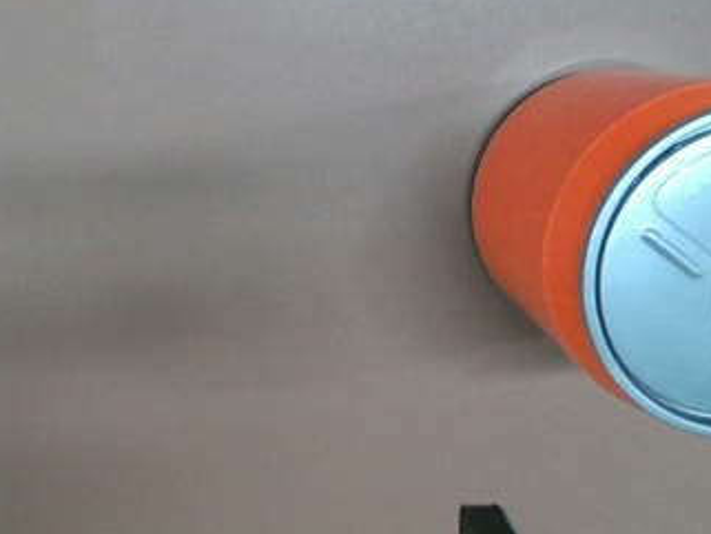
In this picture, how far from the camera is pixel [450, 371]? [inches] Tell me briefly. Approximately 25.4 inches.
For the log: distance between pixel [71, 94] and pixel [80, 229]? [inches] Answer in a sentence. I'd say 3.8 inches.
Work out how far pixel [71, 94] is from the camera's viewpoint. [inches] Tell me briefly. Roughly 22.4 inches.
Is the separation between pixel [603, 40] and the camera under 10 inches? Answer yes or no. No
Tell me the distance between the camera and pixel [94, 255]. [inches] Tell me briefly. About 23.6 inches.
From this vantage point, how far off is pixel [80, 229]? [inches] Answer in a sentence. Pixel [80, 229] sits about 23.4 inches away.
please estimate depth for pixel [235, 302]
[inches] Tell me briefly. Around 24.3 inches.
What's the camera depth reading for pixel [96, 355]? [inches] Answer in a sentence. The depth is 24.4 inches.
